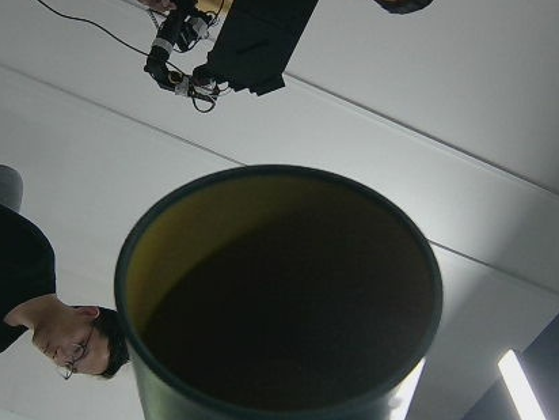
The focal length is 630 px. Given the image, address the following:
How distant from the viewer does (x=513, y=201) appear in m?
2.712

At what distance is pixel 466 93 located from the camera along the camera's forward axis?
2.441m

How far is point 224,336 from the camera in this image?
0.204 metres

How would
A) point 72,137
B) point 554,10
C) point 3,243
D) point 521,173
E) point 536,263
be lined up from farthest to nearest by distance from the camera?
point 536,263
point 521,173
point 72,137
point 554,10
point 3,243

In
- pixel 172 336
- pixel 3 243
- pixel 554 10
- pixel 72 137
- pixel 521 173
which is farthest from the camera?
pixel 521 173

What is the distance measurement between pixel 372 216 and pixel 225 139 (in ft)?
7.720

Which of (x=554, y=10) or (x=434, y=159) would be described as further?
(x=434, y=159)

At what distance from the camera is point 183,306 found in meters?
0.189

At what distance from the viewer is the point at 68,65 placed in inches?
90.74

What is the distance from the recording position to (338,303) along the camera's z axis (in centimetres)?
19.0

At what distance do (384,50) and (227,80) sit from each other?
143.6 centimetres

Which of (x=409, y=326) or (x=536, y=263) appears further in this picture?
(x=536, y=263)

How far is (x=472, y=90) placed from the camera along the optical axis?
243.5cm

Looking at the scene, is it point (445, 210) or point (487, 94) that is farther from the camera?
point (445, 210)

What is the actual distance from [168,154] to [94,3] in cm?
63.9

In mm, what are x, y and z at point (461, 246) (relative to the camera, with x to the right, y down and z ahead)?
(791, 158, 2817)

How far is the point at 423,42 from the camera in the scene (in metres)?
2.328

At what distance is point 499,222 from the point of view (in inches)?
108.66

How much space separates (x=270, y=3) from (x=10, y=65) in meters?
1.678

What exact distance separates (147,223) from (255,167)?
0.032 metres

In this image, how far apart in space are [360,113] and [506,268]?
1.027 meters

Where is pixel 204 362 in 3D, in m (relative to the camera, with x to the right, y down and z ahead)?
(-0.024, 0.049, 0.203)

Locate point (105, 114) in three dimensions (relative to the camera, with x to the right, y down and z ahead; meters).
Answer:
(-0.679, -0.370, 2.409)
